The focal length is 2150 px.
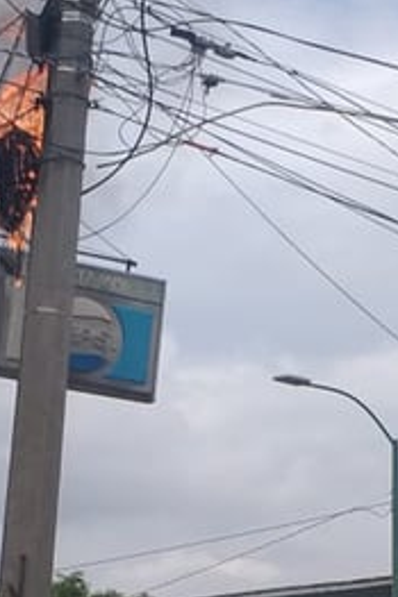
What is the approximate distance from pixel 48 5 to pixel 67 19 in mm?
172

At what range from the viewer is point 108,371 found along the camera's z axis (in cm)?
1527

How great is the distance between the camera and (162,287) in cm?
1561

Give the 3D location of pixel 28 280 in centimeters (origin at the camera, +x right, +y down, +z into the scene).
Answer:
(-110, -12, 1394)

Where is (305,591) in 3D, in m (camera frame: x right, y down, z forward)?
(1.97, 5.41, 39.60)

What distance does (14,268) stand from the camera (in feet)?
48.8

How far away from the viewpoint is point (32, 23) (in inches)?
582

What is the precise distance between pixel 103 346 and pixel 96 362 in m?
0.12

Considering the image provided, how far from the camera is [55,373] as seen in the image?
13.6 metres

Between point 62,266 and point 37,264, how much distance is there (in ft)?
0.53

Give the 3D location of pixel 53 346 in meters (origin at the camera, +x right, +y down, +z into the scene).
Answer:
(-0.93, 0.30, 13.70)

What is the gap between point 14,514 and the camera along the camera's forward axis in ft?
44.1

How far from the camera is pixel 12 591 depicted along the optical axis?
13.4 metres

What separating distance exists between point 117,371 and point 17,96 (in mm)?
2068

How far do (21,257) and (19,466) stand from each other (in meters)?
1.87

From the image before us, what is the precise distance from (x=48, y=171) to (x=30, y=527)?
2.44m

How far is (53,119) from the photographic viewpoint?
14.4 m

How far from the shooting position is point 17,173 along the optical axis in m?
14.7
